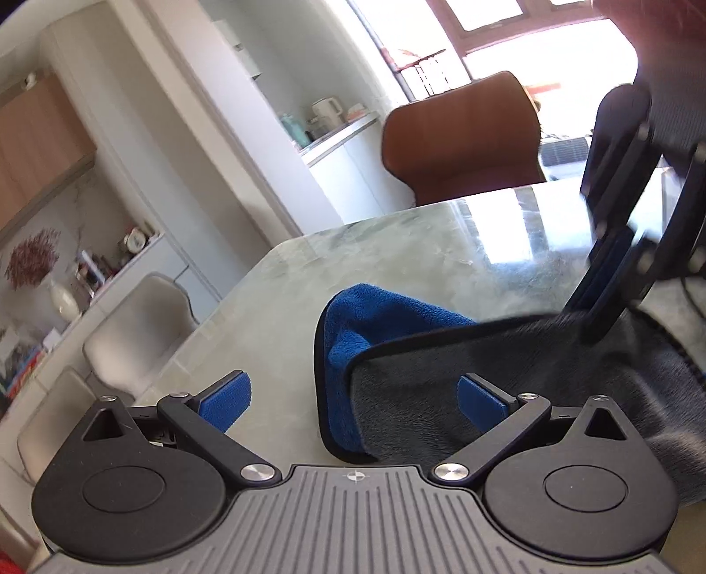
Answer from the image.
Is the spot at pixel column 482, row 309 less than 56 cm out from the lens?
yes
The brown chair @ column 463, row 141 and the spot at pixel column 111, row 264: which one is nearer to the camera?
The brown chair @ column 463, row 141, by the look of it.
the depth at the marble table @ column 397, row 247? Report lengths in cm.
Depth: 41.8 cm.
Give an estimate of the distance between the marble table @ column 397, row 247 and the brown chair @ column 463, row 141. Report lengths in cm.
I get 51.8 cm.
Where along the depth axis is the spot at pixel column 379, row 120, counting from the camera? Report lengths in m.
That's 2.074 m.
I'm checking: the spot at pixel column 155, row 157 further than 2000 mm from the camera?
no
